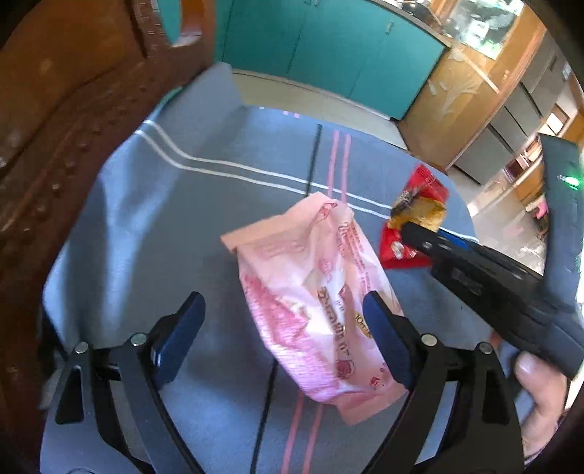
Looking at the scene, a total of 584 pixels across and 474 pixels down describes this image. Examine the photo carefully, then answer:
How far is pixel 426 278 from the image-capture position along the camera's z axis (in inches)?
7.14

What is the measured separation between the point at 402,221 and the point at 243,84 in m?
1.325

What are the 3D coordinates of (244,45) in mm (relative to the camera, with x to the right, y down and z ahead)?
(-232, -1148, 980)

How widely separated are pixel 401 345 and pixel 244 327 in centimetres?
9.7

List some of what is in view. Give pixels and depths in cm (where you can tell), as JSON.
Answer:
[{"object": "pink bag", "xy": [313, 292]}, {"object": "red wrapper", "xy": [421, 209], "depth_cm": 15.7}, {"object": "blue cloth", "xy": [153, 225], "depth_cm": 15.2}]

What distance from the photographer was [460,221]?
0.777 ft

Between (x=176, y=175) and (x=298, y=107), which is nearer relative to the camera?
(x=176, y=175)

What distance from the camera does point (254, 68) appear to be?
3.721 ft

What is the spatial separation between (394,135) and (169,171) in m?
1.478

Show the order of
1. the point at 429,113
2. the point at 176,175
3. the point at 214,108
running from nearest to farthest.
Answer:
1. the point at 176,175
2. the point at 214,108
3. the point at 429,113

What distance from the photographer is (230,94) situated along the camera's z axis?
0.731 feet

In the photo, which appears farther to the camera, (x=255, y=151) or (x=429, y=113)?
(x=429, y=113)

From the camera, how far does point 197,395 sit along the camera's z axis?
0.104m

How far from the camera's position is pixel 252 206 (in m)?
0.180

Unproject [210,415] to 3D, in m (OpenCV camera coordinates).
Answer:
(-0.045, 0.111, 0.098)

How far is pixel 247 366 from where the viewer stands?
121 mm

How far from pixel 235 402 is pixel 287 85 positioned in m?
1.524

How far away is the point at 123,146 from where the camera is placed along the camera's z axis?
147mm
